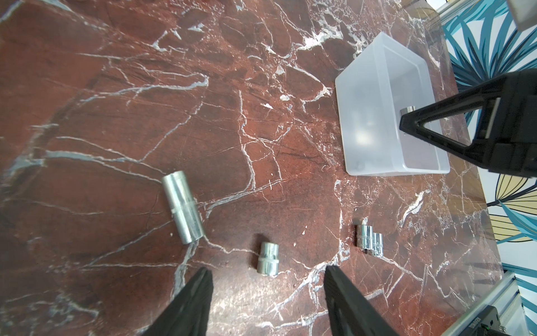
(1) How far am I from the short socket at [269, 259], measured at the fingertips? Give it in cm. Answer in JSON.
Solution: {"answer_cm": 7}
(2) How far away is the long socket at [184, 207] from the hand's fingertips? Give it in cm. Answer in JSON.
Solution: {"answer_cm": 7}
